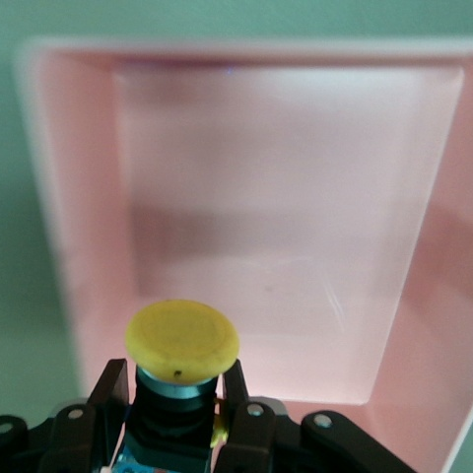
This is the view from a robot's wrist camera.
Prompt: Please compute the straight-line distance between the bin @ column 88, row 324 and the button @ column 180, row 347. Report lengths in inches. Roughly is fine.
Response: Best guess: 5 in.

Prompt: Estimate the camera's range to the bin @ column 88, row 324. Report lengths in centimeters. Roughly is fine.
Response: Estimated at 24 cm.

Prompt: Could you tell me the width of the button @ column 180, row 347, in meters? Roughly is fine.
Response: 0.04 m

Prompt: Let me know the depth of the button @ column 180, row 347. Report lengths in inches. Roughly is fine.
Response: I'd estimate 5 in.

